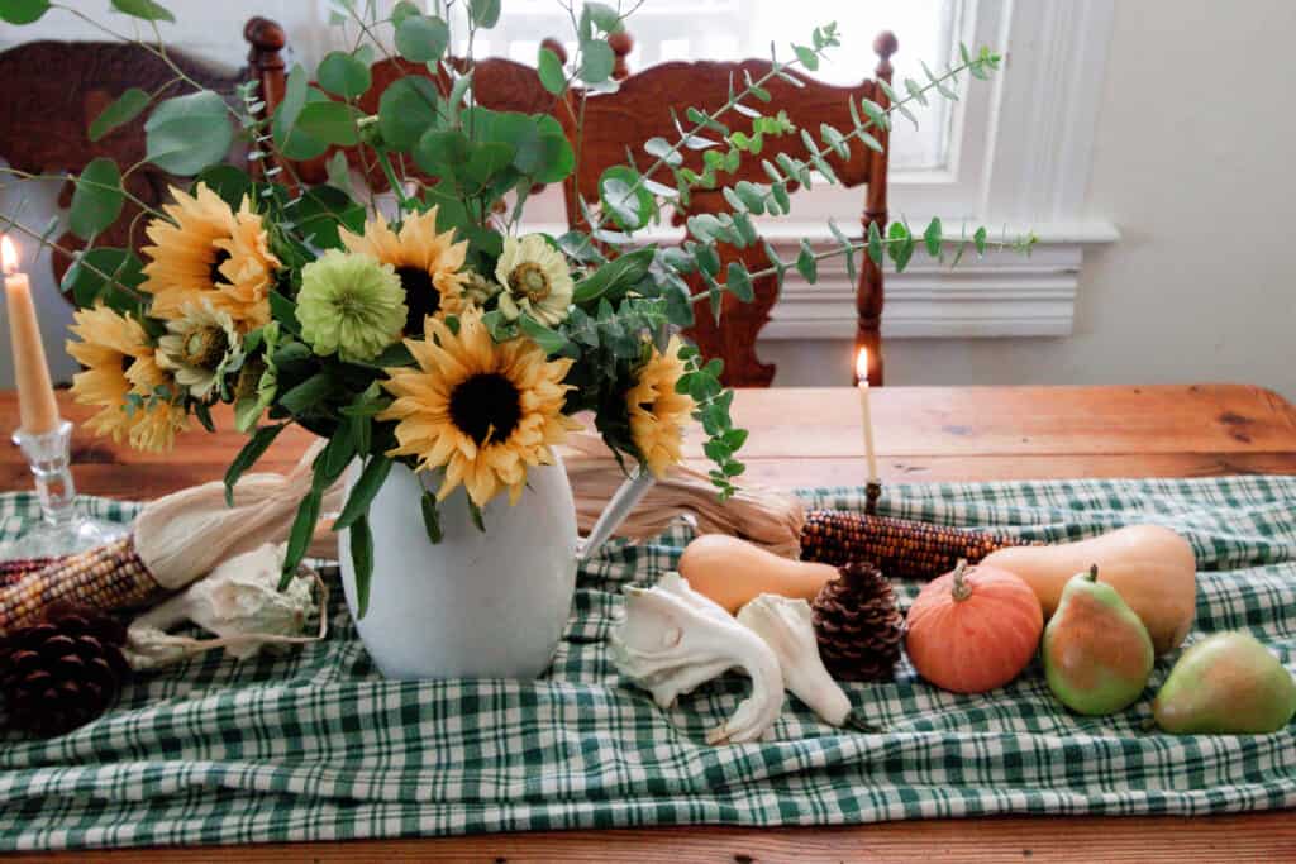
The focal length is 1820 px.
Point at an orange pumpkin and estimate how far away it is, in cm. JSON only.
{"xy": [973, 629], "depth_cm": 119.6}
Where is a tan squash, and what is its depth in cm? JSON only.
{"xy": [1124, 569], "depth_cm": 123.5}
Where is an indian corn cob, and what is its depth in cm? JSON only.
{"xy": [895, 544], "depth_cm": 134.2}
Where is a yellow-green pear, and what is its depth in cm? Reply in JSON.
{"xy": [1095, 648], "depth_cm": 117.3}
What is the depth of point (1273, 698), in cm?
115.6
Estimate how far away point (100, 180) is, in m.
1.101
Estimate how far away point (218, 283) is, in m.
1.034
